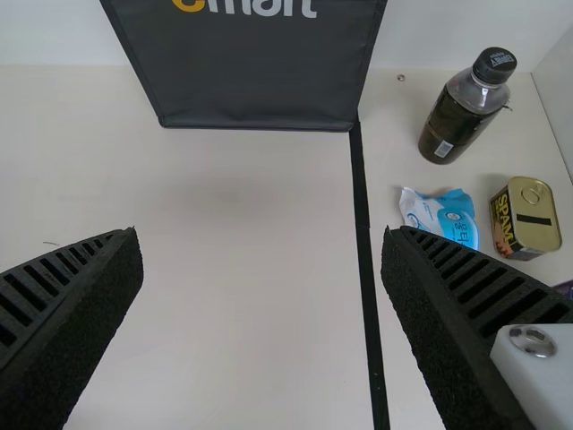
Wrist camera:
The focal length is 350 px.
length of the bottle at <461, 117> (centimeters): 17.0
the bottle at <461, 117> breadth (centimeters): 7.5
